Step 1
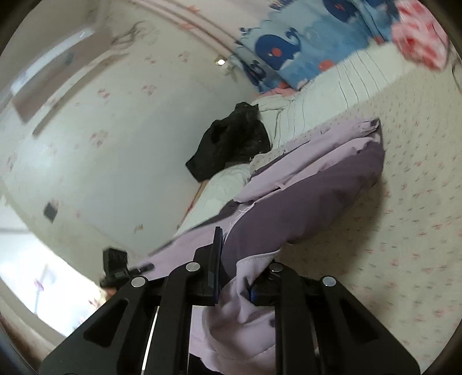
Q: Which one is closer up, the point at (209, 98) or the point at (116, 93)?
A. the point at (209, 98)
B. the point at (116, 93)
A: B. the point at (116, 93)
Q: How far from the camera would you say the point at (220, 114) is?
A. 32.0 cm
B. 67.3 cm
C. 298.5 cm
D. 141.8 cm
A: D. 141.8 cm
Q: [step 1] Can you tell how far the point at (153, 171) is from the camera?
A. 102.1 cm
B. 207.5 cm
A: A. 102.1 cm
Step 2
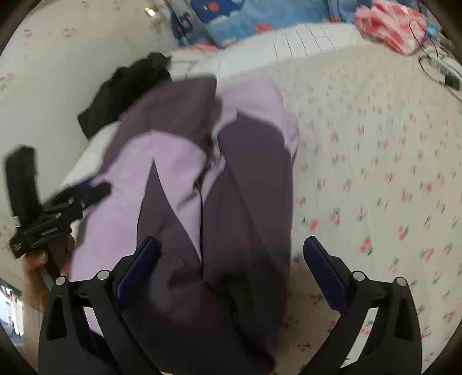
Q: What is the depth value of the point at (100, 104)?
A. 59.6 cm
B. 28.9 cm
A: A. 59.6 cm
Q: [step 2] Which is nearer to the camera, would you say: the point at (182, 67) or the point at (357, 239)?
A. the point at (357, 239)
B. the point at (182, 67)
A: A. the point at (357, 239)
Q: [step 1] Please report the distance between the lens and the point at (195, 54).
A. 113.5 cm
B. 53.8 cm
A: A. 113.5 cm
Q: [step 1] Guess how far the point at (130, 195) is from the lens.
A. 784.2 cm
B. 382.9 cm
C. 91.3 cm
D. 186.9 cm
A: C. 91.3 cm
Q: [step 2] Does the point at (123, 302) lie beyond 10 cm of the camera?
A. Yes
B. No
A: B. No
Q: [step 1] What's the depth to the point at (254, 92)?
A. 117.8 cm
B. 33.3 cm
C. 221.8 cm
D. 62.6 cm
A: A. 117.8 cm
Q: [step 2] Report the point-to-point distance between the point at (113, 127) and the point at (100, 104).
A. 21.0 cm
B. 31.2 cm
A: A. 21.0 cm
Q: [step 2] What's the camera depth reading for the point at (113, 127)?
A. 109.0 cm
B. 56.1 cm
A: B. 56.1 cm
